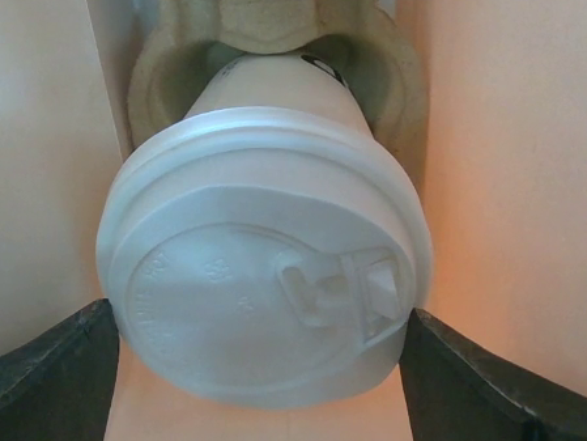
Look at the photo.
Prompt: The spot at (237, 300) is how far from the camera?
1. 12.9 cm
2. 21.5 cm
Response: 1

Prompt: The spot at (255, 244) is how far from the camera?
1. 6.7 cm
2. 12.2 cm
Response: 2

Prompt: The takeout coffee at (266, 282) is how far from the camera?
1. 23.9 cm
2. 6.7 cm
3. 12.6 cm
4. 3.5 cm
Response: 3

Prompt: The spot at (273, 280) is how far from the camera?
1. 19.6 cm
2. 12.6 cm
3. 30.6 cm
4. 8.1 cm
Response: 2

